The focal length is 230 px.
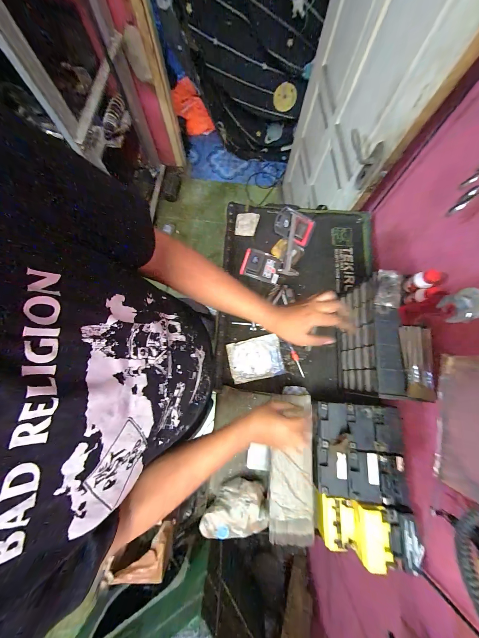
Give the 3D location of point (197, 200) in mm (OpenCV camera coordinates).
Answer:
(-306, -873, 1673)

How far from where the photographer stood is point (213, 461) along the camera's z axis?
40.4 cm

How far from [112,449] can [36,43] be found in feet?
5.31

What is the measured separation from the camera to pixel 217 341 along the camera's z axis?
700 millimetres

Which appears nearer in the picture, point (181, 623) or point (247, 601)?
point (181, 623)

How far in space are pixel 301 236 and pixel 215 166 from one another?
4.488 ft

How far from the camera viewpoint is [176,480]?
1.229ft

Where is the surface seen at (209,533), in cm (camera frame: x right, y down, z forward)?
(-7.5, 53.5, 56.8)

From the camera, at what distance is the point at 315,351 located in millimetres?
713

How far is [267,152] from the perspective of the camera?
5.652ft

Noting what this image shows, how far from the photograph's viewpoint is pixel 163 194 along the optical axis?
1631 mm

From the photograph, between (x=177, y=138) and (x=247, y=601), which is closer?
(x=247, y=601)

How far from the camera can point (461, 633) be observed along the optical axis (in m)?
0.46

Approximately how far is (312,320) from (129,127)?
4.679ft

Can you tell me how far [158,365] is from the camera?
0.31 m

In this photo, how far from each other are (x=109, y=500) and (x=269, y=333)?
550mm

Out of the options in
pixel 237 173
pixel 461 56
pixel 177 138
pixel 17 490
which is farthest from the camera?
pixel 237 173

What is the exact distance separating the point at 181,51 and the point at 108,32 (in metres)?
0.53

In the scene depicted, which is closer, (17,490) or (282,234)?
(17,490)

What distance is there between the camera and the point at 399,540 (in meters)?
0.51

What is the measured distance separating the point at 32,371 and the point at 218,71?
1863 millimetres

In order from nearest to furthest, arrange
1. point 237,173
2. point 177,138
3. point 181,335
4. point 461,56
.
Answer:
point 181,335 < point 461,56 < point 177,138 < point 237,173

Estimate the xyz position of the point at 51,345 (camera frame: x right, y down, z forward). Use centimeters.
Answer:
(-16.2, 2.3, 19.7)
